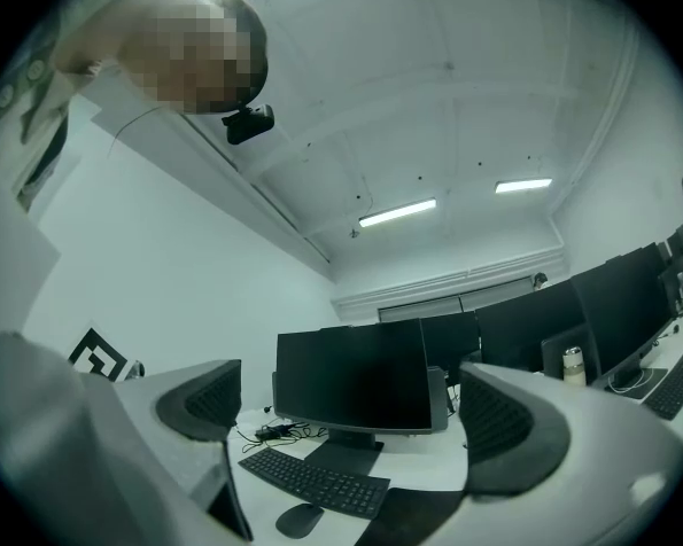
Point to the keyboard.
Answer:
(311,478)

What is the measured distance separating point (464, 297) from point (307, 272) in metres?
3.25

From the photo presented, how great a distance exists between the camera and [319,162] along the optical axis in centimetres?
228.9

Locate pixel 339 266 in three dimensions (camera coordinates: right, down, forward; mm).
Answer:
(-57, -154, 4211)

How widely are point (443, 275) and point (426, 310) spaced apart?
891 millimetres

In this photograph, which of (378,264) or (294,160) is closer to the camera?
(294,160)

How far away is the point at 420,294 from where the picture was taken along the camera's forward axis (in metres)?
3.30

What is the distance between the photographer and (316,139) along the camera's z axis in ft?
6.07

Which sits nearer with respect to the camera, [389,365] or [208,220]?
[389,365]

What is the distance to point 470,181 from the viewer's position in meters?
2.40

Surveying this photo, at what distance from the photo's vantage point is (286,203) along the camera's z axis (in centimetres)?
293.5

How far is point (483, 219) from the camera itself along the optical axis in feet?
9.99

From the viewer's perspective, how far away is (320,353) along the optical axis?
544 mm

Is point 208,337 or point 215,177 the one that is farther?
point 215,177

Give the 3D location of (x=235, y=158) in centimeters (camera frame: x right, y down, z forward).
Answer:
(-151.5, -165.2, 203.3)

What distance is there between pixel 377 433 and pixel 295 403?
0.29 metres

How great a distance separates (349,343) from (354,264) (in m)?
3.57

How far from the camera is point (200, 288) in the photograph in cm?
122.4

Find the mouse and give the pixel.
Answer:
(300,520)
